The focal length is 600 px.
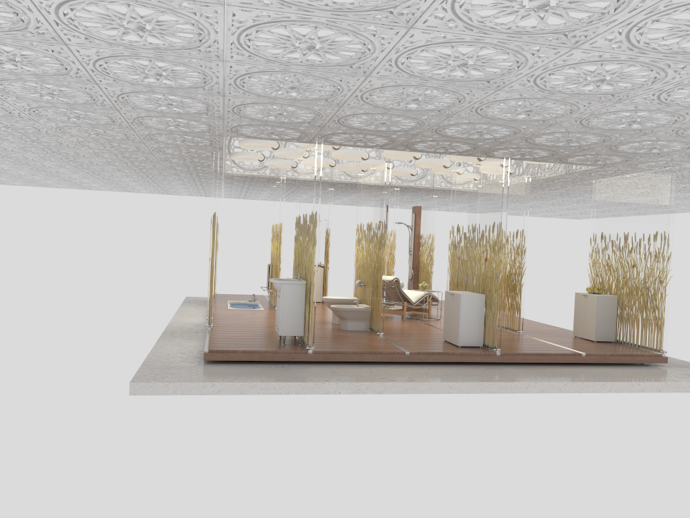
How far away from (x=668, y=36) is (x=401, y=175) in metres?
9.79

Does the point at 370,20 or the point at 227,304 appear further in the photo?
the point at 227,304

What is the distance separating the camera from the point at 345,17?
3919mm

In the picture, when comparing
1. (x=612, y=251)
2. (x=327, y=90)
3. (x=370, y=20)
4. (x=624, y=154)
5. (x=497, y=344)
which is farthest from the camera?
(x=612, y=251)

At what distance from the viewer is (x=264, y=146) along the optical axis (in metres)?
10.9

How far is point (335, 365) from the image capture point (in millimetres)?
7324

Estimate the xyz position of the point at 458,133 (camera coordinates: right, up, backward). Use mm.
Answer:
(1441, 1587, -7586)

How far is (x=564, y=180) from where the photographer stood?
11.7 metres

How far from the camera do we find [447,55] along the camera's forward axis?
4614mm

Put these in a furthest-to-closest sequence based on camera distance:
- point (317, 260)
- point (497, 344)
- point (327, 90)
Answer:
point (497, 344) > point (317, 260) > point (327, 90)

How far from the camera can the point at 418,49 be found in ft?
14.7

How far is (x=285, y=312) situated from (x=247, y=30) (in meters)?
4.10

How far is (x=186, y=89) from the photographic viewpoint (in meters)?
5.97

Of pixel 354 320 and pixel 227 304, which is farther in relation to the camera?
pixel 227 304

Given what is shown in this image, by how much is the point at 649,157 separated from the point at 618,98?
3593 millimetres

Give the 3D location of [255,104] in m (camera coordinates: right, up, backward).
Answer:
(-0.97, 1.68, -6.51)

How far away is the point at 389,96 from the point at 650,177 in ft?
16.1

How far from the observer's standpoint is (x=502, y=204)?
25.8 ft

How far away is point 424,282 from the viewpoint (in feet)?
37.1

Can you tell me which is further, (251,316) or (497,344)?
(251,316)

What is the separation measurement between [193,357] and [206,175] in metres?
7.12

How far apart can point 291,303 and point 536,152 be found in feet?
13.7

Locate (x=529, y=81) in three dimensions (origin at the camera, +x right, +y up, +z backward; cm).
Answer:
(161, 155, -521)
